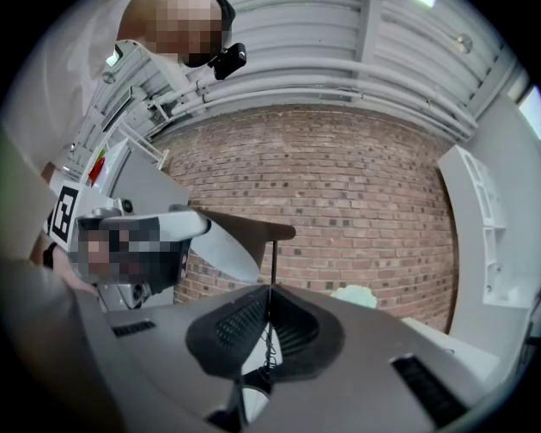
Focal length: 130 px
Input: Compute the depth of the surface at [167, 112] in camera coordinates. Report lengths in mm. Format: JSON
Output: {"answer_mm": 1090}
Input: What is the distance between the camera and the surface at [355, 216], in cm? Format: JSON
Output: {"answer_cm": 69.1}
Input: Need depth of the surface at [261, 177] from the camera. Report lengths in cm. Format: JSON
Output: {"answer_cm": 86.2}
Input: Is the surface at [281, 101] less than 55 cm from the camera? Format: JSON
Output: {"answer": false}
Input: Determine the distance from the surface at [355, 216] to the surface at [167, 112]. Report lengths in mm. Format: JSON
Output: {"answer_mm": 2222}
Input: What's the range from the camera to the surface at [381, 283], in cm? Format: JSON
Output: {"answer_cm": 55.7}
